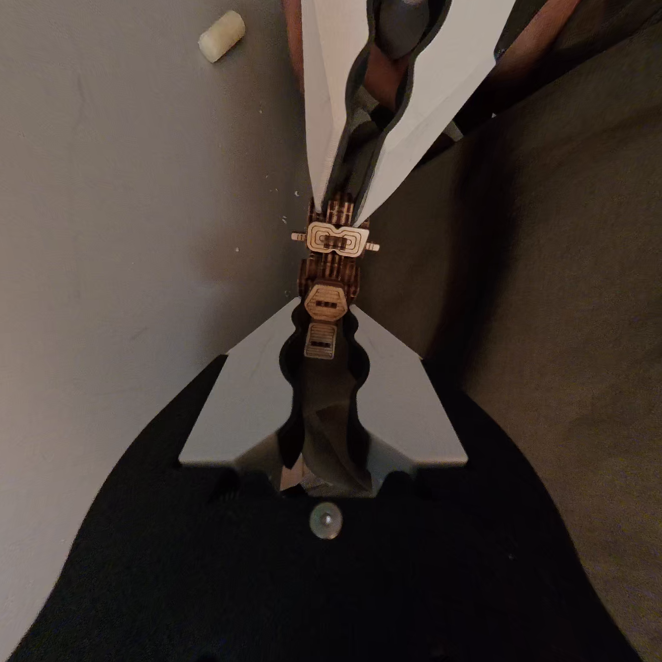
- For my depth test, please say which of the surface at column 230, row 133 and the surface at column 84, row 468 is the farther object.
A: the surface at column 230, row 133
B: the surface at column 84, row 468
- A
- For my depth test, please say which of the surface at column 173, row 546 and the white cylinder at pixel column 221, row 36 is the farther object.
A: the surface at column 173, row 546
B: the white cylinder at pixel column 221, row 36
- B
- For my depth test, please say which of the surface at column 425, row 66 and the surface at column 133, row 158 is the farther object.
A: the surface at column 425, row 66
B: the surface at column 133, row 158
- B
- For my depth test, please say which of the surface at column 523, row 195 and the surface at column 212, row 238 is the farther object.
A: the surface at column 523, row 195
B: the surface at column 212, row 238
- A
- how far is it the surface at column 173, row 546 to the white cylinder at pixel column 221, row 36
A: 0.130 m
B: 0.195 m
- B
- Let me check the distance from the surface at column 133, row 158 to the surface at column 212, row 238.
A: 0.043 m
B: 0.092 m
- A
